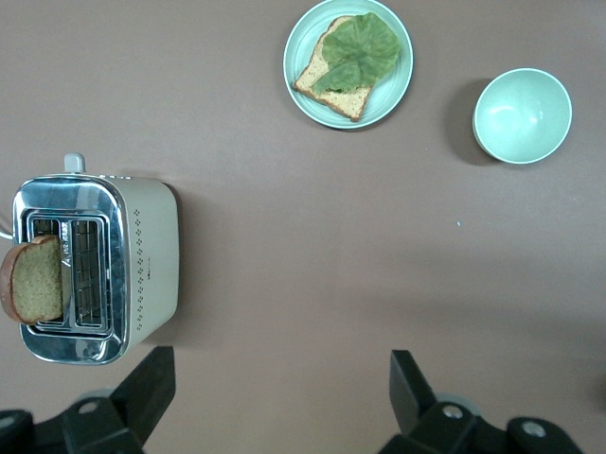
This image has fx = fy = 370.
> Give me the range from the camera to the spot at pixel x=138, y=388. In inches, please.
4.7 inches
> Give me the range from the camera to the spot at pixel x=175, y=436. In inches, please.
26.6 inches
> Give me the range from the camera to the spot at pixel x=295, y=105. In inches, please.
23.6 inches
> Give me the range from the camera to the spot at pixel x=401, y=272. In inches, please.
24.2 inches
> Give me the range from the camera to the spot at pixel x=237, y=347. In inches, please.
25.6 inches
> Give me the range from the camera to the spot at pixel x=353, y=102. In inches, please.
22.5 inches
